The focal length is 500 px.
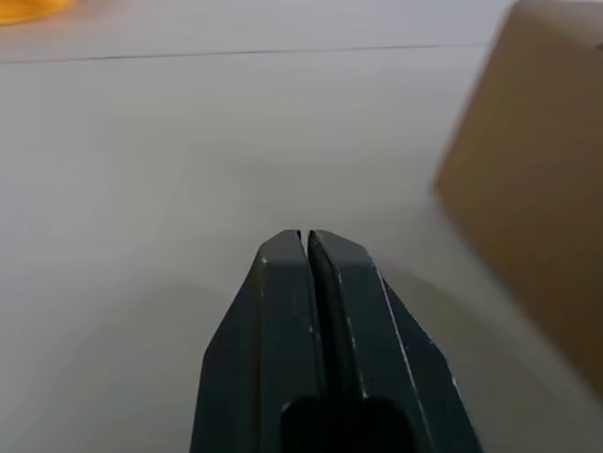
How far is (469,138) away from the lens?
140mm

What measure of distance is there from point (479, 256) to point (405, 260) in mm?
22

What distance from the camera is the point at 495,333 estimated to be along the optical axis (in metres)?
0.118

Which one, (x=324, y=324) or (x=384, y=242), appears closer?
(x=324, y=324)

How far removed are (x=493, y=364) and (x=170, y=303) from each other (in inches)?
2.77

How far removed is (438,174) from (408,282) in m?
0.046

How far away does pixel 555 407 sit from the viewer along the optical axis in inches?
4.13

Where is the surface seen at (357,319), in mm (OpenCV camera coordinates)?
(7, 12, 67)

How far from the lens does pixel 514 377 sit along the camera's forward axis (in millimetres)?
109

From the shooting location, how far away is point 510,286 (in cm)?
13.0

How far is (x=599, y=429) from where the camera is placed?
0.103m

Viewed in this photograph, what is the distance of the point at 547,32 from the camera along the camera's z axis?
4.30 inches

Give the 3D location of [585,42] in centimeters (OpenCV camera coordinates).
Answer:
(5.7, -3.7, 10.2)

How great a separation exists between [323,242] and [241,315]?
0.026 metres

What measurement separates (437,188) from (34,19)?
19.1 centimetres

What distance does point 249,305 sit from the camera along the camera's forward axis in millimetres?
73

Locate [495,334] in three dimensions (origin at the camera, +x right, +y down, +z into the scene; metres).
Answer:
(0.044, 0.025, 0.117)

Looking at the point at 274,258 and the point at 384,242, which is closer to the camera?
the point at 274,258

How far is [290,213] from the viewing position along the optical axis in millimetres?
138

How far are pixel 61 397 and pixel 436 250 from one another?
3.77 inches
